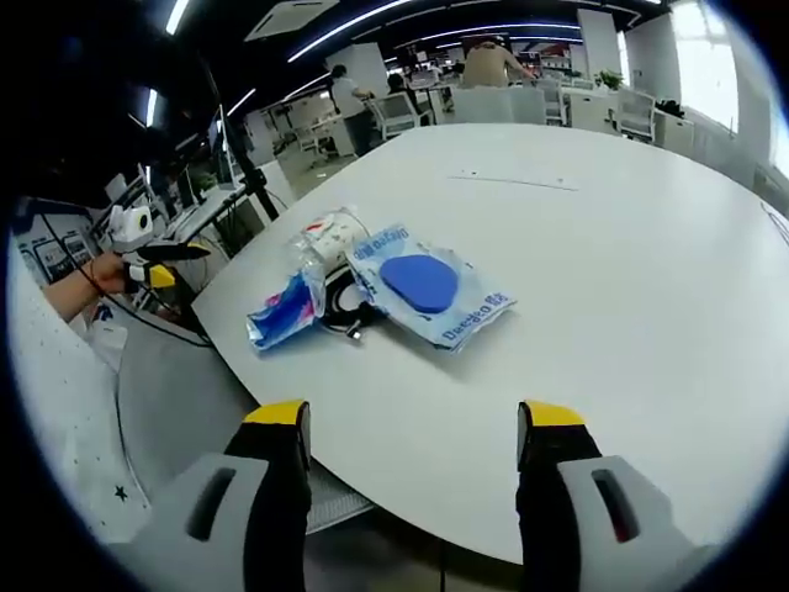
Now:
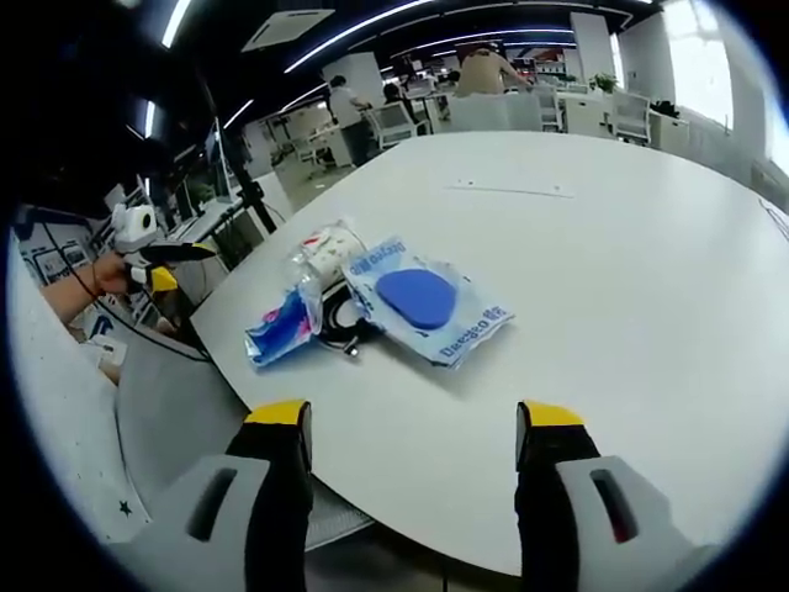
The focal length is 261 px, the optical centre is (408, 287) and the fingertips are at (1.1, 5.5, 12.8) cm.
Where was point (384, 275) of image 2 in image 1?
[387, 260]
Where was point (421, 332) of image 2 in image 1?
[423, 316]
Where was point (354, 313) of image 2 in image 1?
[357, 297]
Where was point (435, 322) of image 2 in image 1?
[438, 306]
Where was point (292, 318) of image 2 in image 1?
[295, 302]
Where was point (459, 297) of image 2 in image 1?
[461, 283]
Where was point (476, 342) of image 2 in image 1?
[478, 326]
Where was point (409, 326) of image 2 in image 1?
[412, 310]
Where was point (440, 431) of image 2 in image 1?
[442, 414]
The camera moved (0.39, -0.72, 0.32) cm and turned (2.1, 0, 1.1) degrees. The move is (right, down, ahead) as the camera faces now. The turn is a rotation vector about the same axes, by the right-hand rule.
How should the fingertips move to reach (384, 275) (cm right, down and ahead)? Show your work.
Match in image 1: (387, 260)
Lens distortion: small
With the camera's turn undone = (387, 260) rotated by (-2.1, 0, -1.1) degrees = (387, 270)
Shift in y = 270 − 275 = -5 px, too small to triangulate
Estimated depth ≈ 34.3 cm
Right of the camera = (x − centre x) × depth ÷ focal length = (384 − 408) × 34.3 ÷ 261 = -3.2 cm
Down from the camera = (y − centre y) × depth ÷ focal length = (275 − 287) × 34.3 ÷ 261 = -1.6 cm
Offset = (right, down, depth) − fingertips = (-3.2, -1.6, 34.3) − (1.1, 5.5, 12.8) = (-4.3, -7.1, 21.5) cm
If I closed now, would that point be between the fingertips? no
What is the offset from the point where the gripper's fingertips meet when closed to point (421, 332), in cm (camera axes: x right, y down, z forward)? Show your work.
Match in image 1: (423, 316)
Lens distortion: small
With the camera's turn undone = (423, 316) rotated by (-2.1, 0, -1.1) degrees = (424, 325)
Shift in y = 325 − 332 = -7 px, too small to triangulate
Estimated depth ≈ 26.3 cm
Right of the camera = (x − centre x) × depth ÷ focal length = (421 − 408) × 26.3 ÷ 261 = 1.3 cm
Down from the camera = (y − centre y) × depth ÷ focal length = (332 − 287) × 26.3 ÷ 261 = 4.5 cm
Offset = (right, down, depth) − fingertips = (1.3, 4.5, 26.3) − (1.1, 5.5, 12.8) = (0.2, -1.0, 13.5) cm
If I closed now, would that point be between the fingertips? no
